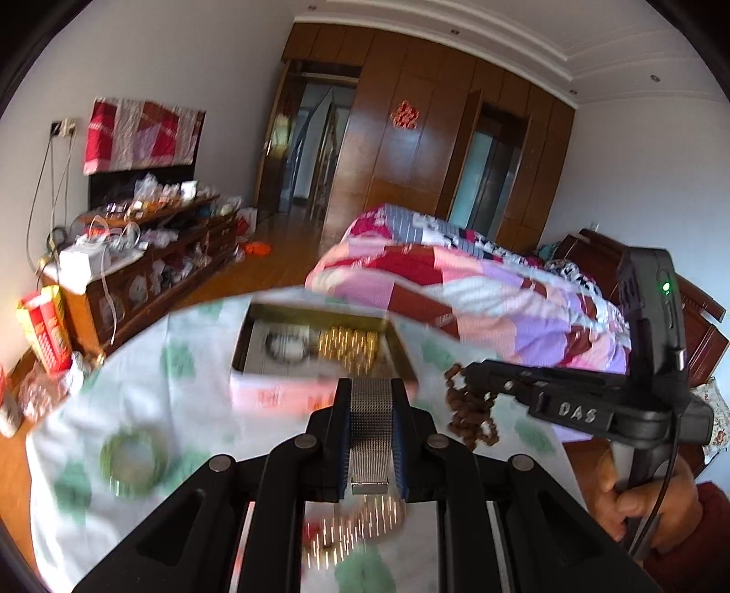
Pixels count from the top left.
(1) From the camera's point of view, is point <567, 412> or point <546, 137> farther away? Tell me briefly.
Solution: Point <546, 137> lies farther out.
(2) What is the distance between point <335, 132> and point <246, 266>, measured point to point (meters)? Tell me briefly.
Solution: It's about 2.76 m.
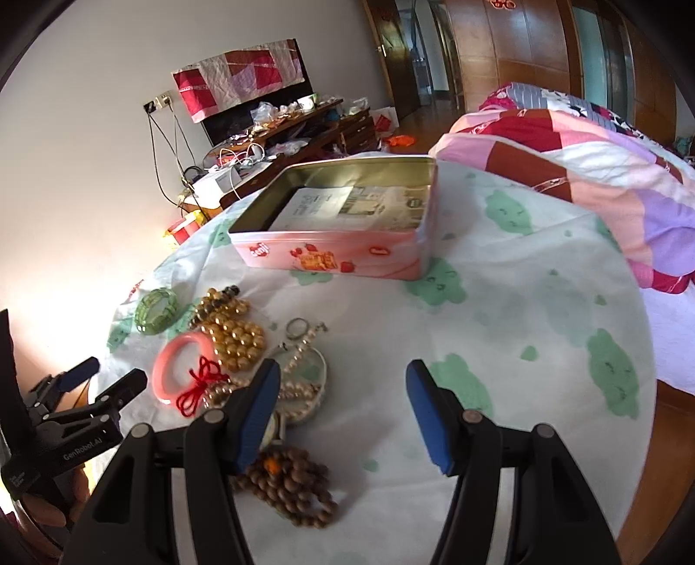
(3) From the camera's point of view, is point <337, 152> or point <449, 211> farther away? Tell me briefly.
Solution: Point <337, 152> lies farther out.
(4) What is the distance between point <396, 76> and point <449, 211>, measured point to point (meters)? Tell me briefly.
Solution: It's about 3.38 m.
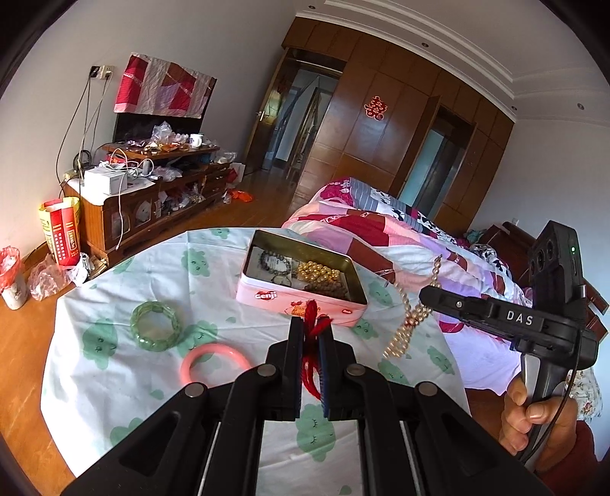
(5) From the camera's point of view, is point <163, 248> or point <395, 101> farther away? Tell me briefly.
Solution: Point <395, 101> lies farther out.
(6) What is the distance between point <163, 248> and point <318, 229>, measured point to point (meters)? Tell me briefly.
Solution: It's about 0.56 m.
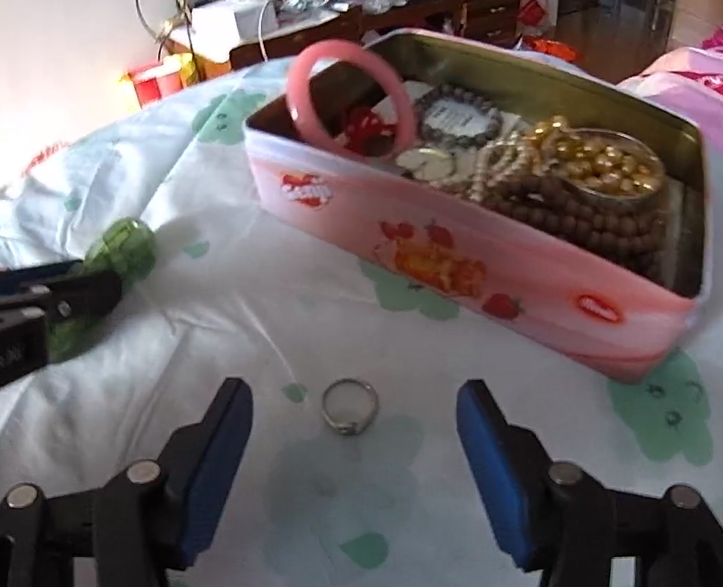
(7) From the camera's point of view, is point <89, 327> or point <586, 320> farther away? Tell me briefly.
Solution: Point <89, 327> lies farther out.
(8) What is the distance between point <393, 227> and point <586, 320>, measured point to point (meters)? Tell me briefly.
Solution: It's about 0.08 m.
